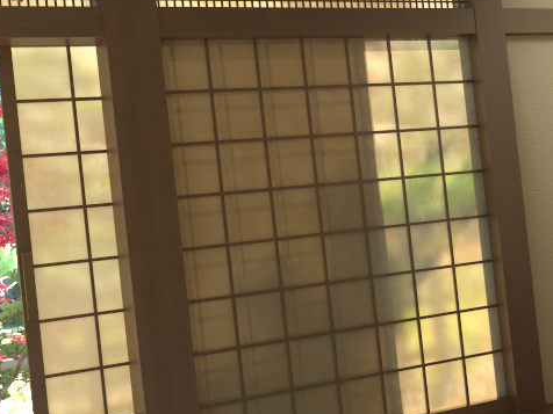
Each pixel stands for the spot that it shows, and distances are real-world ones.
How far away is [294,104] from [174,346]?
4.42 feet

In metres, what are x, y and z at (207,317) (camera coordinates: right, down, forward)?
(-0.33, 0.52, 4.95)

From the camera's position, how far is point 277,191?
5128 millimetres

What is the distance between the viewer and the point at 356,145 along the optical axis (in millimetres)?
5318

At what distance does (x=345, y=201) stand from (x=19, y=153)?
1611 millimetres

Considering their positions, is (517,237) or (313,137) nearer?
(313,137)

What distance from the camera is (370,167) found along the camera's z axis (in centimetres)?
535

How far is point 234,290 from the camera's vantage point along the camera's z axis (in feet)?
16.4

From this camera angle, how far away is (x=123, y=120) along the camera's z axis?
475 centimetres

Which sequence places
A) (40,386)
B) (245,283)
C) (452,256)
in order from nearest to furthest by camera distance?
1. (40,386)
2. (245,283)
3. (452,256)

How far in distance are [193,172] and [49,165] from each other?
0.66 meters

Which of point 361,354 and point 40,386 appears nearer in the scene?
point 40,386

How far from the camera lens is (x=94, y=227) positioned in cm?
487

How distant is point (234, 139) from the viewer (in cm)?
505

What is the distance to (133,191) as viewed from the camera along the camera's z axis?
474 cm

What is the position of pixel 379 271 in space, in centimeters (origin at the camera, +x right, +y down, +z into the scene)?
(54, 34, 533)

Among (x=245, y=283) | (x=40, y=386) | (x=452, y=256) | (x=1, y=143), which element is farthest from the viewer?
(x=1, y=143)

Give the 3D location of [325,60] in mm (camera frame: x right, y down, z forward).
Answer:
(255, -751, 5285)

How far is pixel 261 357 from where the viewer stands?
504cm

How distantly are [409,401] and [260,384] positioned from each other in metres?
0.85

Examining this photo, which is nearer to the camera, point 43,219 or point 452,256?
point 43,219

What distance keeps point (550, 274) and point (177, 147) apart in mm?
2276

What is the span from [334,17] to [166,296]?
5.39 feet
